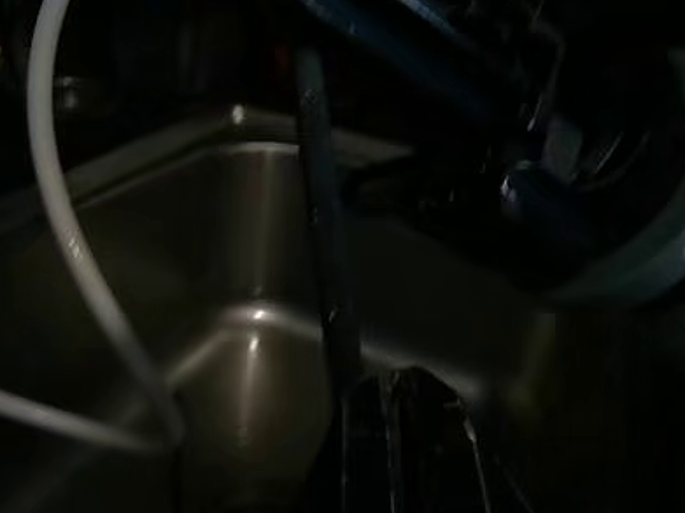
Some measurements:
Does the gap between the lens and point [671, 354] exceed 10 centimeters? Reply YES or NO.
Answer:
YES
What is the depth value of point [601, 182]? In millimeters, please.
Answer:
146
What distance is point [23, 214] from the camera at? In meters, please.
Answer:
0.405
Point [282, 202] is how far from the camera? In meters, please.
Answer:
0.596
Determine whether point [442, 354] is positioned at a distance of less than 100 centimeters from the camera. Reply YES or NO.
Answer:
YES
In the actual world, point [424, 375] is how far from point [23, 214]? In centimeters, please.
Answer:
36.7
